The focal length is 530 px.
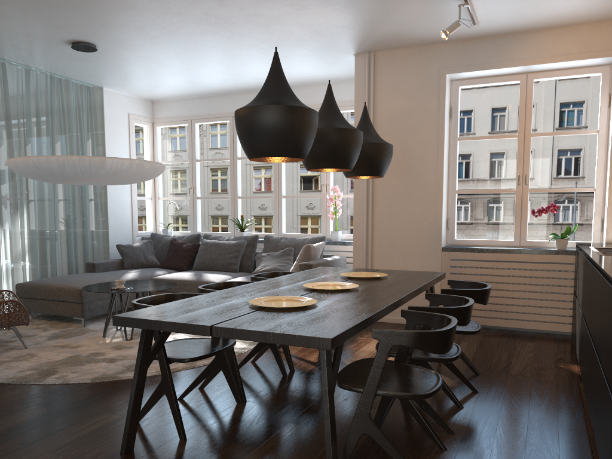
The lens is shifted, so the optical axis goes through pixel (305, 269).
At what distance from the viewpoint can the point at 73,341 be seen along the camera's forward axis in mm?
4707

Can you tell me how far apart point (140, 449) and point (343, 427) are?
3.44 feet

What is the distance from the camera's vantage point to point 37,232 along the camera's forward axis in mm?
6099

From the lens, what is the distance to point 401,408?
10.3 feet

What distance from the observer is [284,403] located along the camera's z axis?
3216 millimetres

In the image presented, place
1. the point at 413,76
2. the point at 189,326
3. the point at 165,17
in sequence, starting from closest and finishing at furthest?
the point at 189,326 < the point at 165,17 < the point at 413,76

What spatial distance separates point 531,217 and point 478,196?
549 cm

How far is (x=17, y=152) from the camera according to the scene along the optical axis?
229 inches

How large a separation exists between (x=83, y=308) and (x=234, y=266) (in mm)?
1801

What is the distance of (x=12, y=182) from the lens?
19.0 feet

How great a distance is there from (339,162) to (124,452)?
1.93m

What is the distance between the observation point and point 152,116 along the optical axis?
25.6 ft

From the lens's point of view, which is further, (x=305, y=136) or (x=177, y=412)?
(x=177, y=412)

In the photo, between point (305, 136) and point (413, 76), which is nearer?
point (305, 136)

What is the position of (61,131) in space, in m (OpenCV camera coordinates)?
(-2.94, -1.66, 6.34)

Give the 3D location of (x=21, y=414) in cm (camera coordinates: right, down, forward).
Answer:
(-163, 83, 303)

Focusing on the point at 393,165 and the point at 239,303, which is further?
the point at 393,165

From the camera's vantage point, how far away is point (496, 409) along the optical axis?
122 inches

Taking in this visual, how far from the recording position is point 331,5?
4.18 meters

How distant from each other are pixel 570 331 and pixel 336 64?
12.0ft

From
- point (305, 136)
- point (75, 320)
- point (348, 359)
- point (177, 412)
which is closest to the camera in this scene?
point (305, 136)

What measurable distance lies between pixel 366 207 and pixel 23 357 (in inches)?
136

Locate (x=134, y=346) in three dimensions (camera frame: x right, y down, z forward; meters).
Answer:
(-1.47, 0.67, 4.53)
